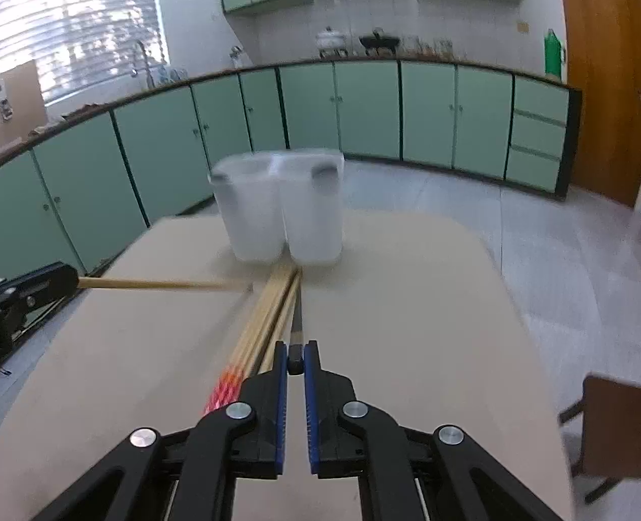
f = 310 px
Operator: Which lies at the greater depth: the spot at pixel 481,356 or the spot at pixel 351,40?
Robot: Looking at the spot at pixel 481,356 and the spot at pixel 351,40, the one further back is the spot at pixel 351,40.
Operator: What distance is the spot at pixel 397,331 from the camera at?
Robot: The spot at pixel 397,331 lies at roughly 11.4 inches from the camera.
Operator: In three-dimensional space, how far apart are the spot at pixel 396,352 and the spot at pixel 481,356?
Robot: The estimated distance from the spot at pixel 481,356 to the spot at pixel 396,352 is 3.3 inches.
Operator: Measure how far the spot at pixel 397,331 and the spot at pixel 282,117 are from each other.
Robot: The real-world distance between the spot at pixel 397,331 and the spot at pixel 282,117 is approximately 93.0 inches.
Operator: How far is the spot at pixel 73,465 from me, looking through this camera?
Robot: Looking through the camera, the spot at pixel 73,465 is about 6.5 inches away.
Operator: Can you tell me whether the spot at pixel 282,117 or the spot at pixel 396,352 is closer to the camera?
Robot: Between the spot at pixel 282,117 and the spot at pixel 396,352, the one that comes first in depth is the spot at pixel 396,352.
